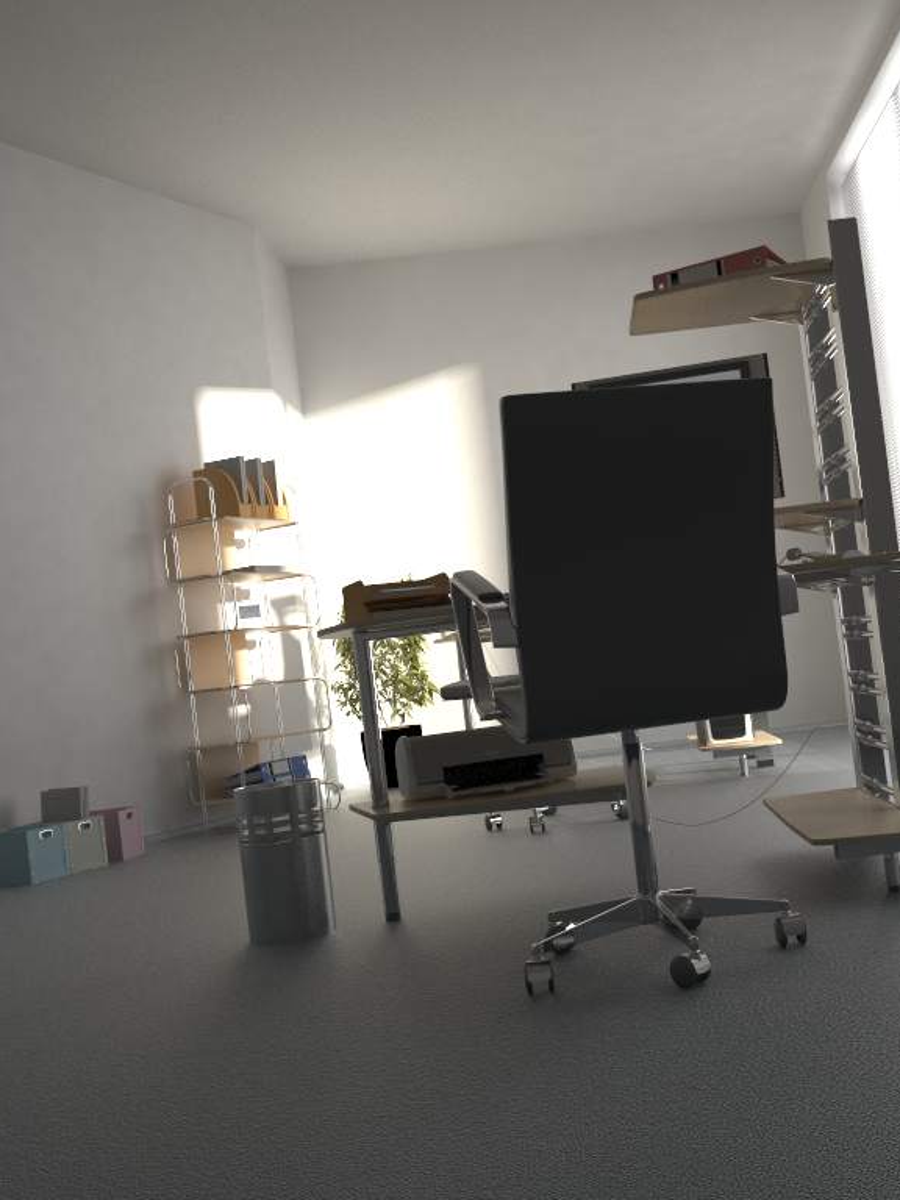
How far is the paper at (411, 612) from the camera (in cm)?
359.7
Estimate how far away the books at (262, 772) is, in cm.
637.5
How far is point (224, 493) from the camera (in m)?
6.316
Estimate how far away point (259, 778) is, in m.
6.333
